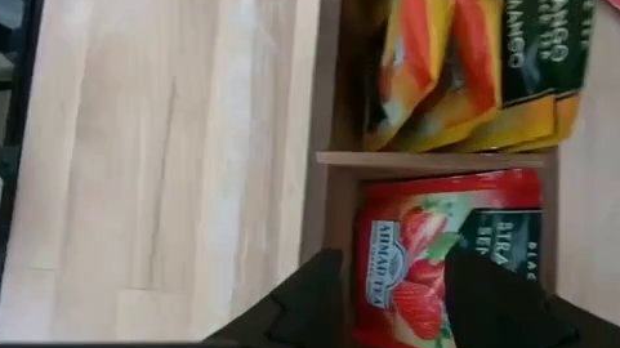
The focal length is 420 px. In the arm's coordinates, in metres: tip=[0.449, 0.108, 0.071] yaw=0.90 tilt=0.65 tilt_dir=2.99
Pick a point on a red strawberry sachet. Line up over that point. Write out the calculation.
Red strawberry sachet: at (473, 212)
Spot straight below the gripper: (418, 258)
Offset right in the picture ≈ 0.019 m
Offset up in the picture ≈ 0.014 m
Picture right, in the arm's axes = (cos(yaw), sin(yaw)) = (cos(0.90), sin(0.90)) = (0.622, 0.783)
Picture up, in the arm's axes = (-sin(yaw), cos(yaw)) = (-0.783, 0.622)
Move = offset right × picture right + offset up × picture up = 0.019 × (0.622, 0.783) + 0.014 × (-0.783, 0.622) = (0.001, 0.024) m
Target = tip + move = (0.449, 0.108) + (0.001, 0.024) = (0.450, 0.132) m
Length of the move = √(0.001² + 0.024²) = 0.024 m
Lined up before moving (within 0.02 m)? 0.024 ≥ 0.02, so no
